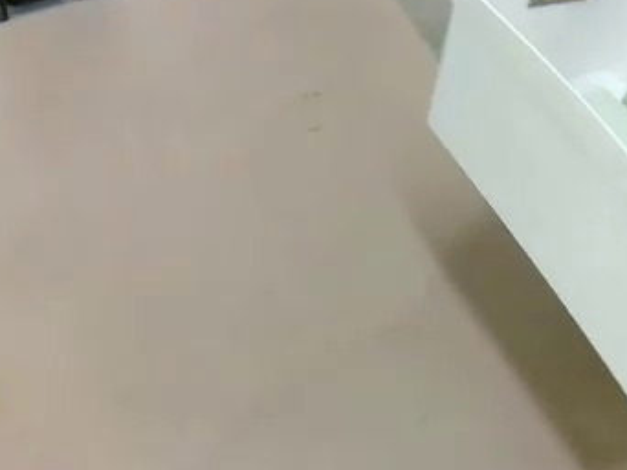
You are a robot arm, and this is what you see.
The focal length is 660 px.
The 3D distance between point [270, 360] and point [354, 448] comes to 11 cm.
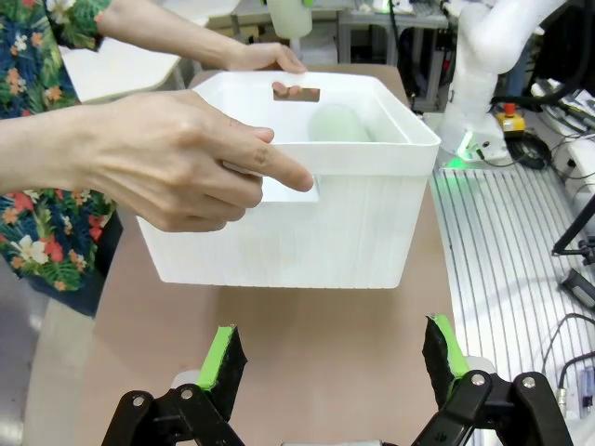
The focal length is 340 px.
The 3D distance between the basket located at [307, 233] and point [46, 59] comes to 53 cm.
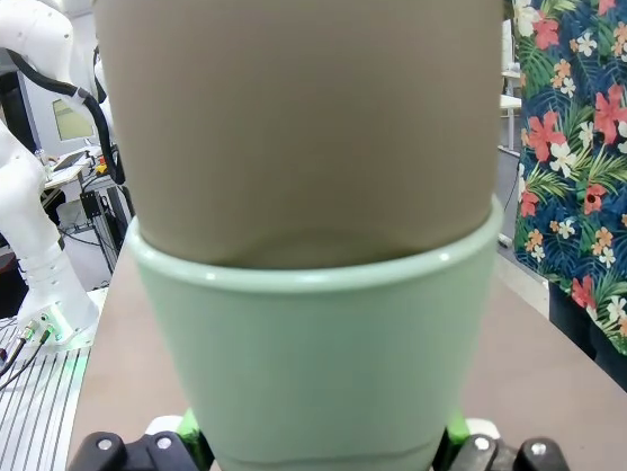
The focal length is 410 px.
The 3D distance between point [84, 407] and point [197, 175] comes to 50 cm.
